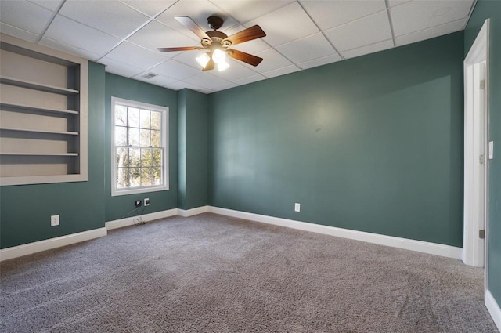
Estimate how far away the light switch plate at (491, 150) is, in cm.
174.9
